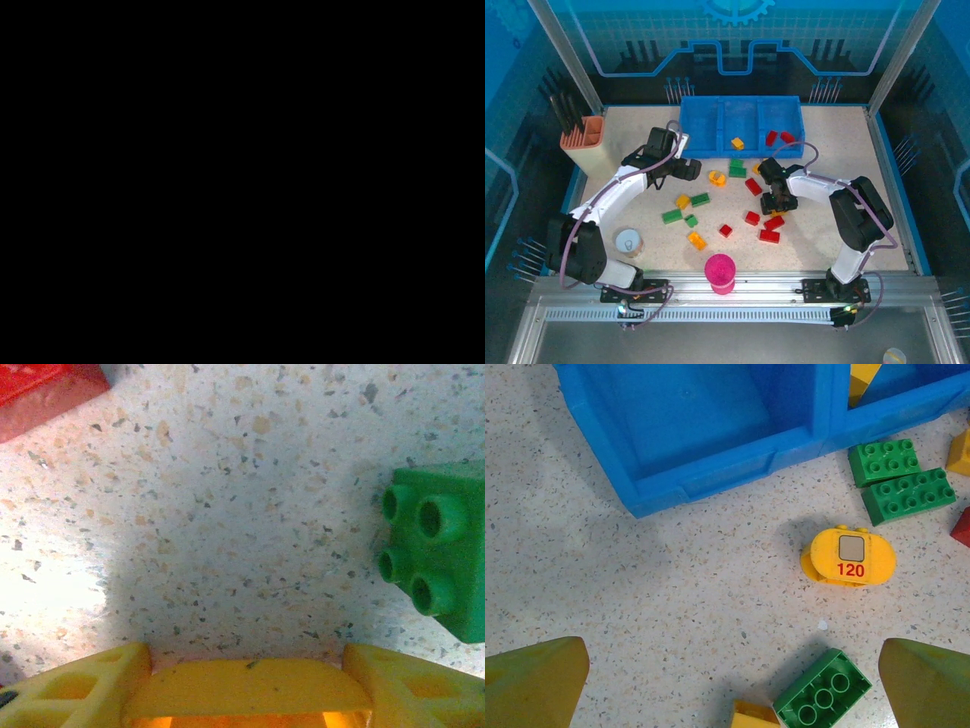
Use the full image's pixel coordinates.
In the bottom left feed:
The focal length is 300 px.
Query: Please tell me whether the green lego near (443,558) or the point at (311,604) is farther from the camera.
Result: the point at (311,604)
Query: Please tell me whether the yellow lego near (245,695) or the point at (271,653) is farther from the camera.
Result: the point at (271,653)
Query: How far is the point at (271,653) to the green lego near (443,558)?
Result: 6 cm
Query: Any idea how far the point at (22,542) is from the yellow lego near (245,695)?
Result: 7 cm
Query: What distance separates the point at (419,481) from the point at (437,691)?
Result: 5 cm
Query: What distance separates the point at (22,542) from the camera?
Result: 8 cm
Query: Depth to the point at (199,464), please.
Result: 8 cm
